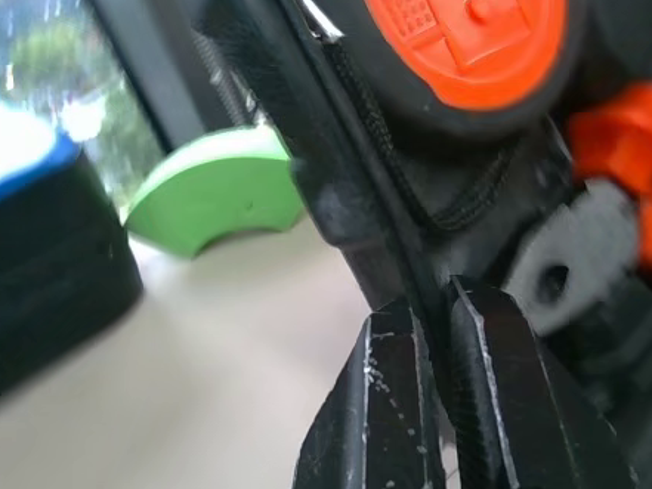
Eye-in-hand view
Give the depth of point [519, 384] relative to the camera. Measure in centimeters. ~6.5 centimeters
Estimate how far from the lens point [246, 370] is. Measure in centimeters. ~26.4 centimeters
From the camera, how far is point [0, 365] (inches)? ~11.1 inches
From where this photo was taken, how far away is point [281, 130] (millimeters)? ~97 millimeters
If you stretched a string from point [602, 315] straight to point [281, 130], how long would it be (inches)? ~3.1 inches
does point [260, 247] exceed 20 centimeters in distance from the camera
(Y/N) Y
